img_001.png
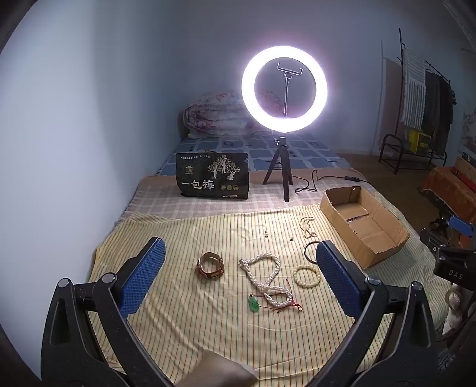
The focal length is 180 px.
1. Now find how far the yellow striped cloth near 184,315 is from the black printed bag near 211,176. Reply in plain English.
They're about 409 millimeters apart.
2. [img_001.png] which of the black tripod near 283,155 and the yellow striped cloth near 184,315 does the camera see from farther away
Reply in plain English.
The more distant is the black tripod.
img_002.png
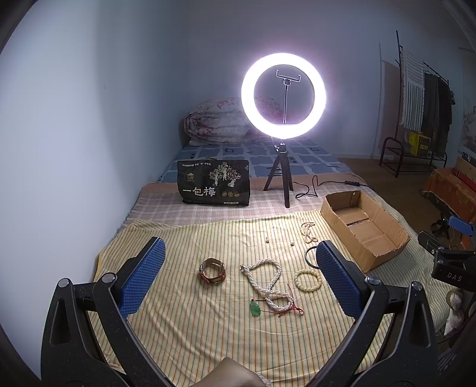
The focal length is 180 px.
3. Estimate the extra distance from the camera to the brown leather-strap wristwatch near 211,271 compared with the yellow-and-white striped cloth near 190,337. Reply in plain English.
The brown leather-strap wristwatch near 211,271 is farther by 135 millimeters.
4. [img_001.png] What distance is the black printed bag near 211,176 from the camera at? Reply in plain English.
Somewhere near 572 millimeters.
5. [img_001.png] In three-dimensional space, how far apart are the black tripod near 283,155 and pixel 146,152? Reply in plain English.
Looks like 570 millimeters.
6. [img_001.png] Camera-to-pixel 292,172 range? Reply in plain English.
Roughly 746 millimeters.
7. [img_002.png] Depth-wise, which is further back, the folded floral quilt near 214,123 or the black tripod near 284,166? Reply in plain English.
It's the folded floral quilt.
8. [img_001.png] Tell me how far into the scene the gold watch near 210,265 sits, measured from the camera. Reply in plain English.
About 373 millimeters.
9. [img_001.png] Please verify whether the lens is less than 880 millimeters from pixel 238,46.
no
